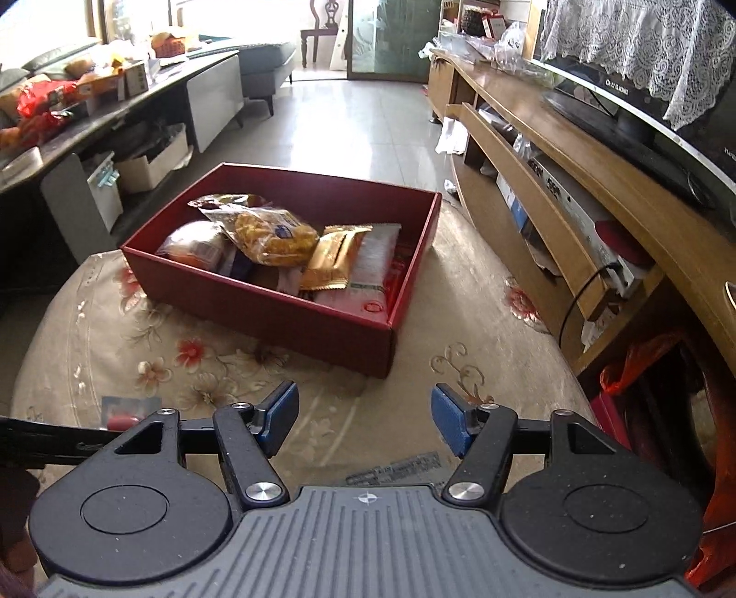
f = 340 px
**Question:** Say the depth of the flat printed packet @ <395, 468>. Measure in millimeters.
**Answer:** 211 mm from the camera.

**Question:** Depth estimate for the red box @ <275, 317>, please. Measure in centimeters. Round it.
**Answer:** I'd estimate 25 cm.

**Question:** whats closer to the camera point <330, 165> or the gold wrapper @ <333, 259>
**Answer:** The gold wrapper @ <333, 259>, it seems.

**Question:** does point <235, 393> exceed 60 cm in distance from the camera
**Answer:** no

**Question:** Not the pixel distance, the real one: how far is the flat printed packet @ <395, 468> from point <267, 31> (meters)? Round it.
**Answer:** It's about 3.74 m.

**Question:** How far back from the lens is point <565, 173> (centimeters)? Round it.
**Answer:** About 45 cm from the camera.

